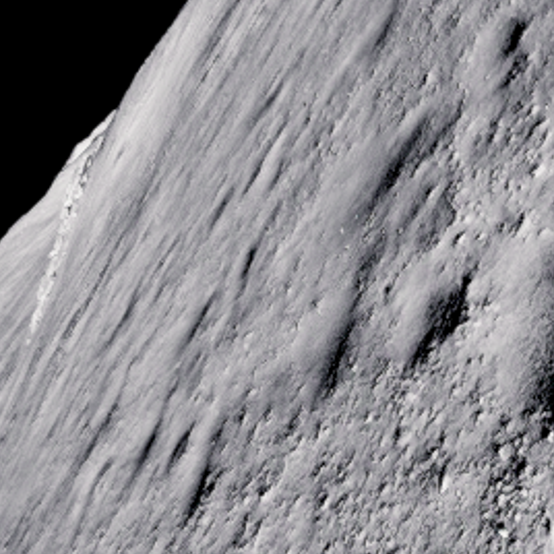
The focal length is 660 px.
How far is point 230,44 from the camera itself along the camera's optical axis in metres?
18.4

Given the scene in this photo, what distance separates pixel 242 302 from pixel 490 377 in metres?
4.28

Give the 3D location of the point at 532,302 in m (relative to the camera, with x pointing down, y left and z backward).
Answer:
(0.11, -1.31, -3.89)

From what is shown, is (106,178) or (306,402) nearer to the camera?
(306,402)

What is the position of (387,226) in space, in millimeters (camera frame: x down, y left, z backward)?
(-444, -853, -5644)

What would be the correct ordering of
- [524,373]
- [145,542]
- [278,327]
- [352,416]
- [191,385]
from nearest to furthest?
[524,373] < [352,416] < [278,327] < [145,542] < [191,385]

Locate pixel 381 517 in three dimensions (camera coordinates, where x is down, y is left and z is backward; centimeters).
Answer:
(136, -55, -420)

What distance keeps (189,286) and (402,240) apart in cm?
553

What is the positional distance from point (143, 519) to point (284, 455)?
9.61 feet

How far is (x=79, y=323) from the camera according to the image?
63.8 feet

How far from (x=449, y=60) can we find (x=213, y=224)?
545cm

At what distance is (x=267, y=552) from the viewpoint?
201 inches

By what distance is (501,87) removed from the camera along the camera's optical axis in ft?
16.6

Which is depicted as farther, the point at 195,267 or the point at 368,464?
the point at 195,267

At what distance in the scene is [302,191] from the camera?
779cm

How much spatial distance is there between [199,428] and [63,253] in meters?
26.4

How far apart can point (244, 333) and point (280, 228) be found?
1346mm

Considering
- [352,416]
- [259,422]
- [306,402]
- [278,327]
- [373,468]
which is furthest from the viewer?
[278,327]

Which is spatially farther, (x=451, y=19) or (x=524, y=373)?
(x=451, y=19)

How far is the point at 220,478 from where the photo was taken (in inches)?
250

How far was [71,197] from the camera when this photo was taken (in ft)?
116

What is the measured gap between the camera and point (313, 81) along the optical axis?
30.8 feet

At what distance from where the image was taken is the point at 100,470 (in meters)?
10.1
